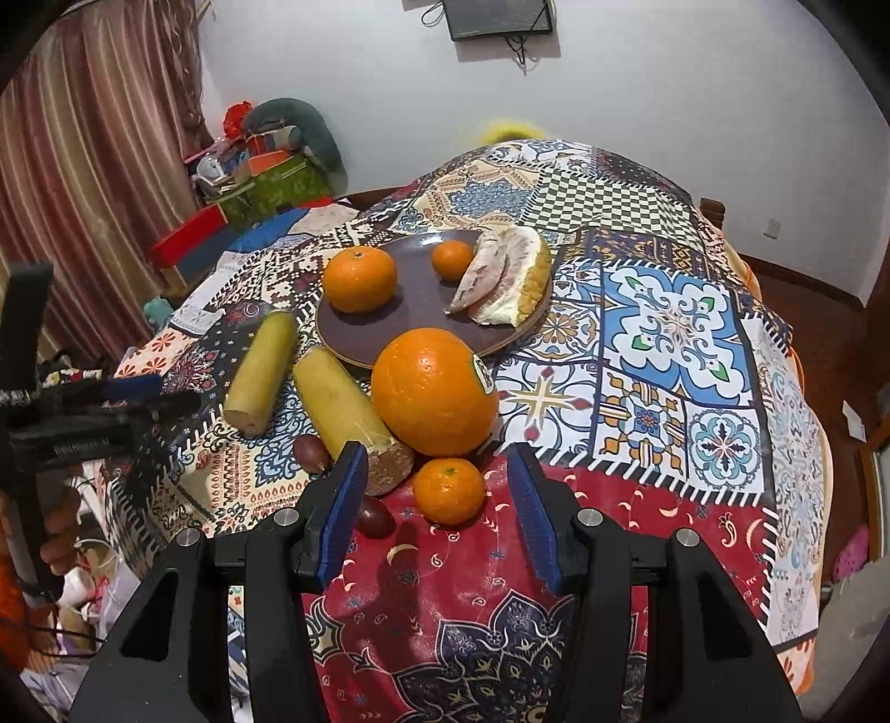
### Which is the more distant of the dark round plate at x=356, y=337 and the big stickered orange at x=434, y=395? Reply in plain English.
The dark round plate.

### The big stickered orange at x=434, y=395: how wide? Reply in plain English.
It measures about 0.065 m.

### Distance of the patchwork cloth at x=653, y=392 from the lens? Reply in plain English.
Estimated at 0.188 m.

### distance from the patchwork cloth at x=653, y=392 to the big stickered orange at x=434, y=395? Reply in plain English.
About 0.146 m, straight-line.

